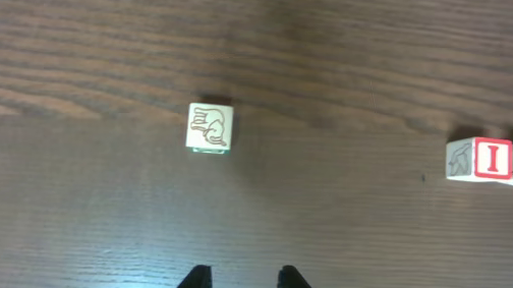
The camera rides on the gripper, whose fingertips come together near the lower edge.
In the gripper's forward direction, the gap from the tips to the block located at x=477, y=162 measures 6 inches.
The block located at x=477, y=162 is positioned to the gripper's right.
